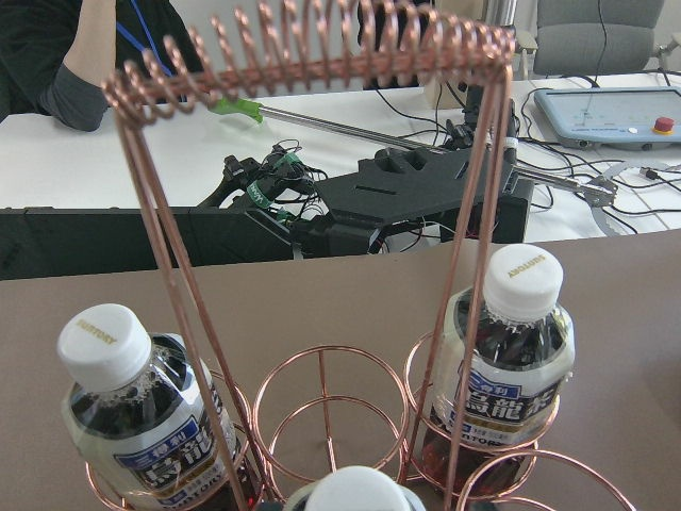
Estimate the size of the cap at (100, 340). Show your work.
Physical size ≈ 3.2 cm
Endpoints: (82, 312), (127, 382)
Size in the image = √((127 − 82)² + (382 − 312)²) = 83 px
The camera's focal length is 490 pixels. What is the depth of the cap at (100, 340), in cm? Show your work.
Depth = focal length × physical size / size in the image = 490 × 3.2 / 83 = 18.9 cm
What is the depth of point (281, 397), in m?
0.407
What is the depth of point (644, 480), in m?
0.347
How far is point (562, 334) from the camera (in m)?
0.220
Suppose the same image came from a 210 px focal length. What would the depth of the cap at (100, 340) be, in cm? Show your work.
Depth = focal length × physical size / size in the image = 210 × 3.2 / 83 = 8.1 cm
